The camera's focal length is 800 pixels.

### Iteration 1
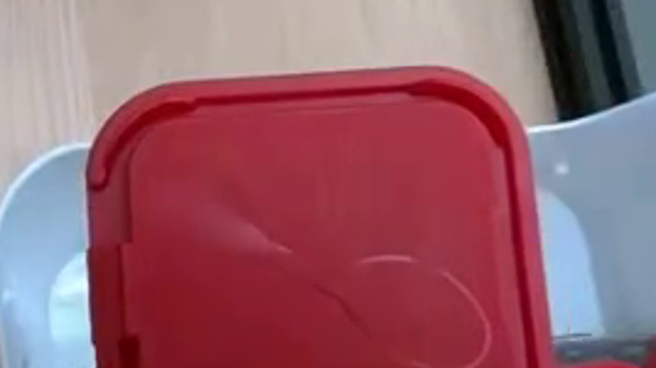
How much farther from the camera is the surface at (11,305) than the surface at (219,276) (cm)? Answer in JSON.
{"answer_cm": 7.4}

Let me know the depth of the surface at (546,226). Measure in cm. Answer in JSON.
{"answer_cm": 26.5}


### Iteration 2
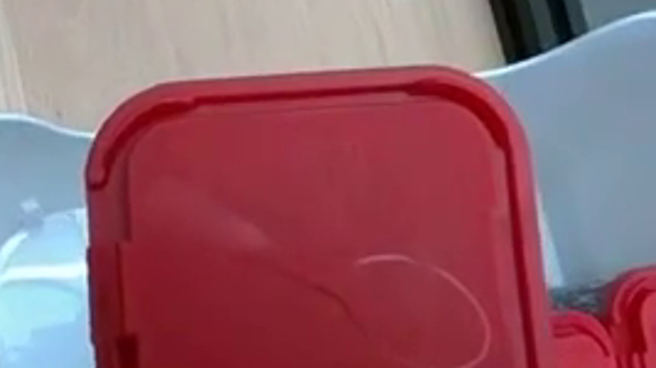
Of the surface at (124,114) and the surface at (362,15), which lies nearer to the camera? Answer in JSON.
{"answer": "surface at (124,114)"}

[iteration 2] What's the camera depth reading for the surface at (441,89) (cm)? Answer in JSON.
{"answer_cm": 8.2}

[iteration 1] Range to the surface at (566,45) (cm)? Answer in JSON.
{"answer_cm": 29.3}

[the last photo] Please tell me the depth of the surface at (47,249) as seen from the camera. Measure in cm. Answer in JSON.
{"answer_cm": 21.8}

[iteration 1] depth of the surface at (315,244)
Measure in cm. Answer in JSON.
{"answer_cm": 7.7}

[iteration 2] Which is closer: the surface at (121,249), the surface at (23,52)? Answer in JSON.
{"answer": "surface at (121,249)"}

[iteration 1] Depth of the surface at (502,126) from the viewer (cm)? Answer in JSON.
{"answer_cm": 8.2}

